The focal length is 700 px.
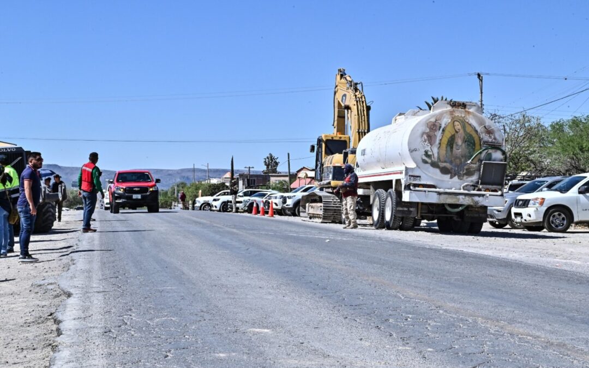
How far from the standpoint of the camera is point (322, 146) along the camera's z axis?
26422mm

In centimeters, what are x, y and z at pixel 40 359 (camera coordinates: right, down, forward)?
(-189, 130, 518)

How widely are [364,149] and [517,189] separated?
19.3 ft

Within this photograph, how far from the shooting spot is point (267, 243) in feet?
46.6

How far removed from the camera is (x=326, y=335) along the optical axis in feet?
19.1

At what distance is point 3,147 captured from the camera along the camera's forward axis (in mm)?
16203

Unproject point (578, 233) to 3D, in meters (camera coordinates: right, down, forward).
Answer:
(8.39, 1.47, 20.61)

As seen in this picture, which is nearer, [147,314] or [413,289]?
[147,314]

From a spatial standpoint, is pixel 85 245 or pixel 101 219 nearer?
pixel 85 245

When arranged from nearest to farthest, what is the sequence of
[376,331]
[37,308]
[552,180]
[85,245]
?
[376,331]
[37,308]
[85,245]
[552,180]

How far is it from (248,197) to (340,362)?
128 ft

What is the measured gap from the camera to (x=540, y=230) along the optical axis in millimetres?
22562

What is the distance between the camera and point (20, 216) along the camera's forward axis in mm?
12016

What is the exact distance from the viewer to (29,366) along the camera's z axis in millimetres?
5000

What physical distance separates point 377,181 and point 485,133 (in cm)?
430

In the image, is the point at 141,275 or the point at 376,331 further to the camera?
the point at 141,275

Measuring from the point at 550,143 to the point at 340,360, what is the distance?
53.6 meters

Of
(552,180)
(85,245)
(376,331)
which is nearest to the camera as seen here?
(376,331)

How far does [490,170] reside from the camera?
1931 cm

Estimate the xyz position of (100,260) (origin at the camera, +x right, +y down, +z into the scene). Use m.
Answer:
(-3.15, 1.24, 11.33)

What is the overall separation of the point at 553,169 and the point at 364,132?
24.9 meters

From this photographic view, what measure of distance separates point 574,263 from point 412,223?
8.85 meters

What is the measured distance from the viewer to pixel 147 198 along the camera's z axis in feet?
109
